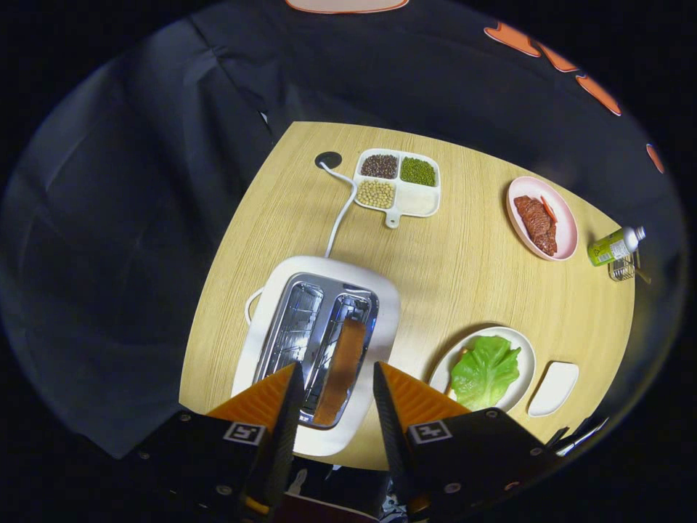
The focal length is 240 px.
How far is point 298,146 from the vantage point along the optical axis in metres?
0.480

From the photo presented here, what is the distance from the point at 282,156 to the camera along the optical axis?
1.546 feet

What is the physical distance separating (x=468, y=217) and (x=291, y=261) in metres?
0.340

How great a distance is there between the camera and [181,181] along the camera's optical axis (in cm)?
59.2

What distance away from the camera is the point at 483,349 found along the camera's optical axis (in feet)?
0.952

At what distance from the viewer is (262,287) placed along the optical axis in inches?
14.83

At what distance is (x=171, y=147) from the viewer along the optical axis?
48.6 cm

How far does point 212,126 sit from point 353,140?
0.467 metres

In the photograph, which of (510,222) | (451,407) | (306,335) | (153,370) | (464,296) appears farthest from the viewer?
(153,370)

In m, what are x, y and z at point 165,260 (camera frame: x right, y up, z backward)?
(-0.589, 0.012, -0.604)

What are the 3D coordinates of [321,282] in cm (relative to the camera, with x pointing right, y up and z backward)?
(-2.2, -2.1, -20.0)

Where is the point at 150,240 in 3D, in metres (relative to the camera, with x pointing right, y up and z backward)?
(-0.597, 0.081, -0.536)

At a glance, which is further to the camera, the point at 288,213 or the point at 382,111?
the point at 382,111

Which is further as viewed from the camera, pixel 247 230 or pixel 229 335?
pixel 247 230

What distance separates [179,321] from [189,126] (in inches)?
29.74

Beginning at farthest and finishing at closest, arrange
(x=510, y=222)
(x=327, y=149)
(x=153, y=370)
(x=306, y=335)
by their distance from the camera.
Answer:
1. (x=153, y=370)
2. (x=327, y=149)
3. (x=510, y=222)
4. (x=306, y=335)

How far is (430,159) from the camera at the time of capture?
421mm

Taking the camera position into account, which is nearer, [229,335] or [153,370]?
[229,335]

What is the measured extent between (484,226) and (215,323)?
1.721 feet

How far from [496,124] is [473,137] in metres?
0.092

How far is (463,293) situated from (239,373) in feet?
1.097

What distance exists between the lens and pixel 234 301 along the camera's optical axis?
0.373 metres

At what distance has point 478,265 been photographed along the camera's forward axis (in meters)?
0.359
